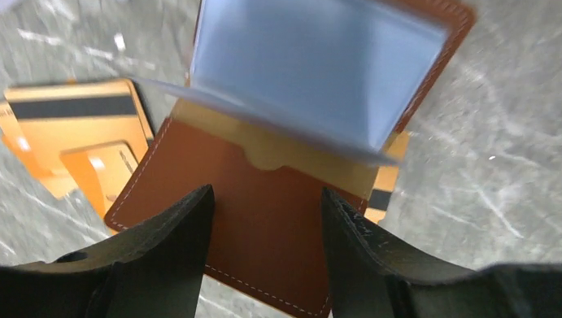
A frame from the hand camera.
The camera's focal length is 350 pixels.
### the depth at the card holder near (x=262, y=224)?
5.9 in

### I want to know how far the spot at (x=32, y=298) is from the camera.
1.8 in

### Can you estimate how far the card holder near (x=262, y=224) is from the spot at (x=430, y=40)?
3.8 in

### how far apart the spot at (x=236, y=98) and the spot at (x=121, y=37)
2.9 in

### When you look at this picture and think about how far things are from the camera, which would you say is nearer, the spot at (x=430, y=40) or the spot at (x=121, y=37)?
The spot at (x=430, y=40)

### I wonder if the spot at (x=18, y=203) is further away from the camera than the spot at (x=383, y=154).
Yes

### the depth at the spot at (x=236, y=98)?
6.0 in

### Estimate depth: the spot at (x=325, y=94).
5.8 in

